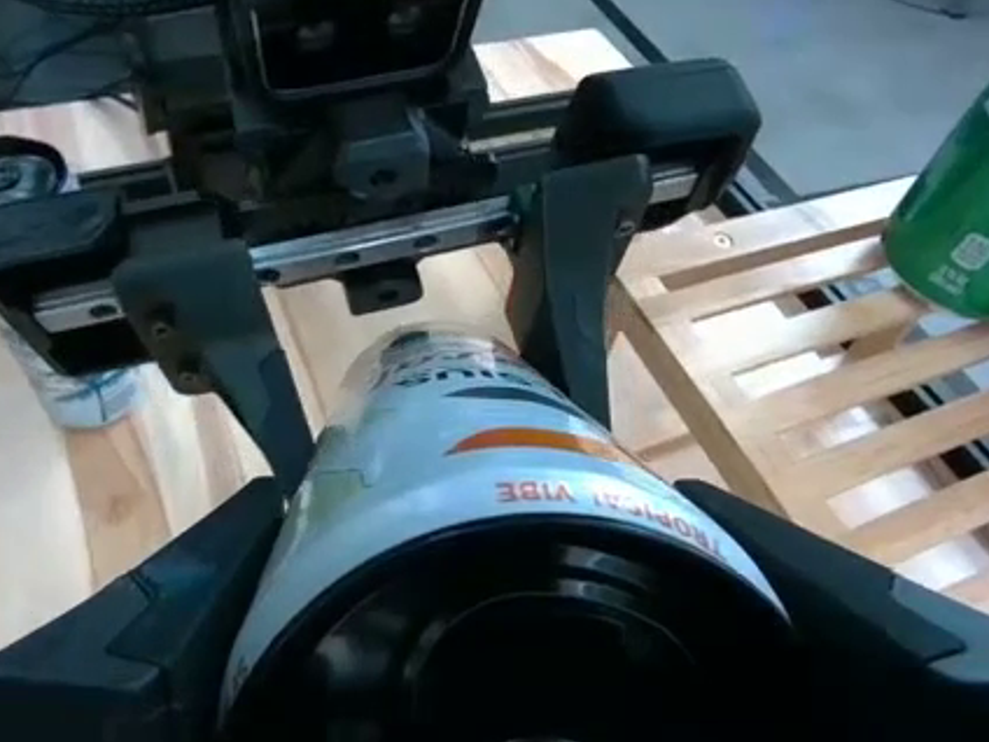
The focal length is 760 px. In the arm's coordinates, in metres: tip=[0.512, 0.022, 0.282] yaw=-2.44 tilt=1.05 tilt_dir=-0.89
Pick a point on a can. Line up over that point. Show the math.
Can: at (486, 481)
Going straight down, the gripper lands at: (507, 518)
Gap right in the picture ≈ -0.007 m
Gap up in the picture ≈ -0.018 m, ignoring height (the point only appears above the landing spot because of the viewpoint)
Picture right, in the arm's axes = (cos(yaw), sin(yaw)) = (cos(-2.44), sin(-2.44)) = (-0.764, -0.645)
Picture up, in the arm's axes = (-sin(yaw), cos(yaw)) = (0.645, -0.764)
Move = gap right × picture right + gap up × picture up = -0.007 × (-0.764, -0.645) + (-0.018) × (0.645, -0.764) = (-0.006, 0.018) m
Goal = tip + move = (0.512, 0.022) + (-0.006, 0.018) = (0.506, 0.040) m
Length of the move = √((-0.006)² + 0.018²) = 0.019 m
Already lined up (within 0.02 m)? 0.019 < 0.02, so yes
